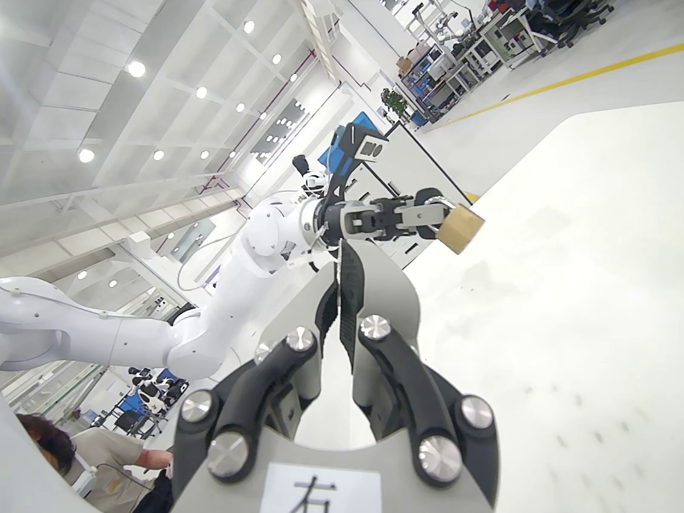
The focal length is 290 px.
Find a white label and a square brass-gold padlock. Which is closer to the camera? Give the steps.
White label: pixel (308, 502), depth ≈ 5.7 cm
Square brass-gold padlock: pixel (462, 224), depth ≈ 29.8 cm
Compare the depths: 5.7 < 29.8
Closer to the camera: white label
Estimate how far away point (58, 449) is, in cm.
92.8
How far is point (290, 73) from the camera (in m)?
6.419
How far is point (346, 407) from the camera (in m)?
0.453
